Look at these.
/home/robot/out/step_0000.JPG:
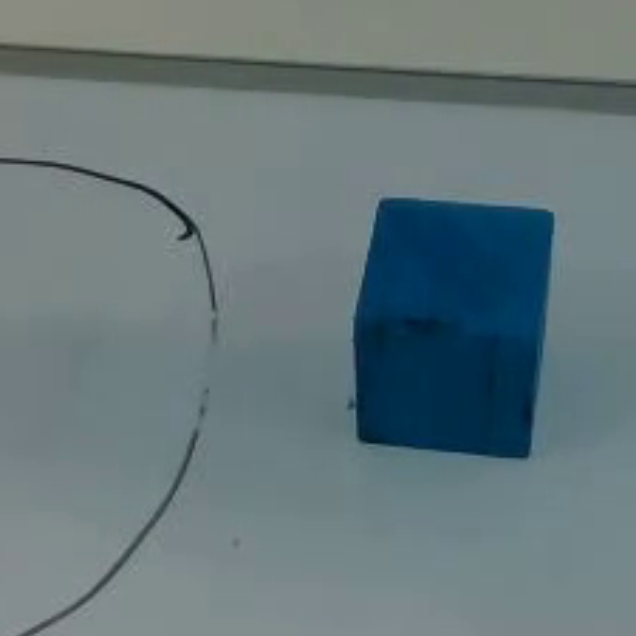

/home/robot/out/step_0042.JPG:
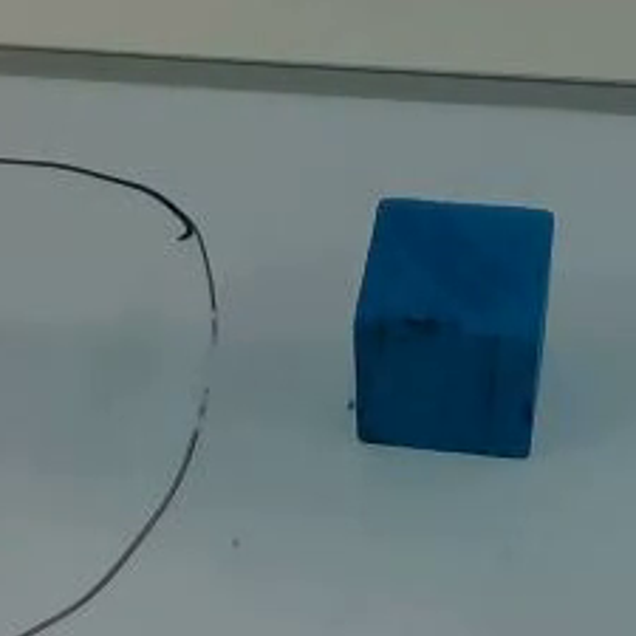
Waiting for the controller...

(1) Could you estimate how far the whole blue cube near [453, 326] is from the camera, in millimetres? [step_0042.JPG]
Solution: 441 millimetres from the camera.
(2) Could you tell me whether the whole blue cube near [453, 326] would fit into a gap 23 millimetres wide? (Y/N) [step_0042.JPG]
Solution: N
